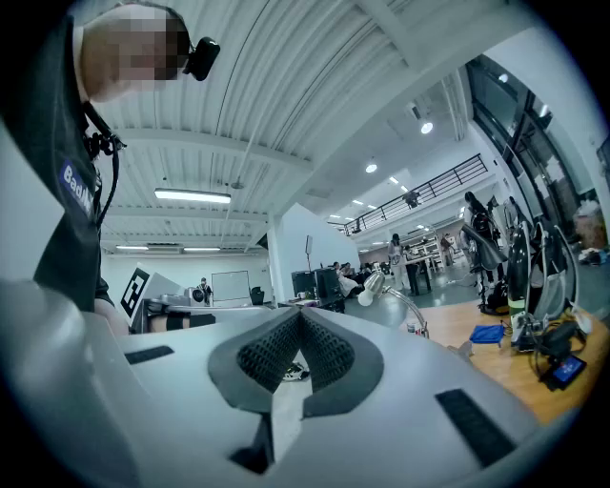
Do you think the lamp at (376, 285) or pixel (290, 286) is closer to the camera? The lamp at (376, 285)
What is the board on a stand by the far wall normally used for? Writing or drawing notes.
Report the point-to-point distance between pixel (265, 187) and the lamp at (376, 285). I need it in meters. 2.58 m
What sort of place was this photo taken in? It was taken in a large, open indoor workspace with a high, ridged white ceiling.
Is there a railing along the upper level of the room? Yes, a dark railing runs along the upper level.
What's the camera-distance offset of pixel (265, 187) beyond pixel (368, 114)? I need it in meters. 1.37 m
